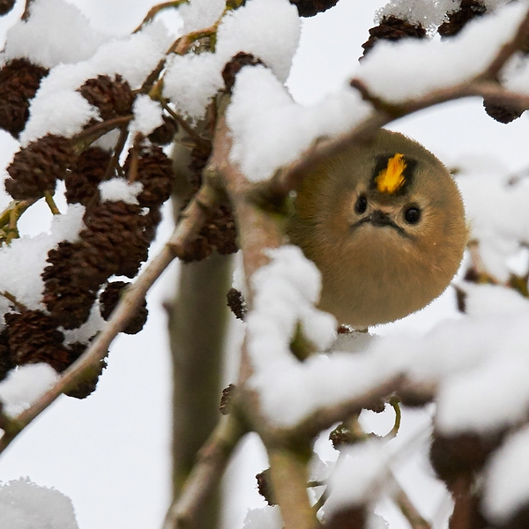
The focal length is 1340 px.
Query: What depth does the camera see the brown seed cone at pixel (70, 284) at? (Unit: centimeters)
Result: About 26.1 centimeters.
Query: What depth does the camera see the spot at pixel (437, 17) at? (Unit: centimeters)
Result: About 31.5 centimeters.
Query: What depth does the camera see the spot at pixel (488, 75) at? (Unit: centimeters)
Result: About 21.3 centimeters.
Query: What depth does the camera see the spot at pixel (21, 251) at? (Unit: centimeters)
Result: About 28.1 centimeters.
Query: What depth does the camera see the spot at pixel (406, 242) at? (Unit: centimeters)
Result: About 38.4 centimeters.
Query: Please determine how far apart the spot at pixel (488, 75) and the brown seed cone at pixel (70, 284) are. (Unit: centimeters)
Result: About 9.3 centimeters.
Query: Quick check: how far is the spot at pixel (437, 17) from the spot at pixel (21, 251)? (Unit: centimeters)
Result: About 11.3 centimeters.
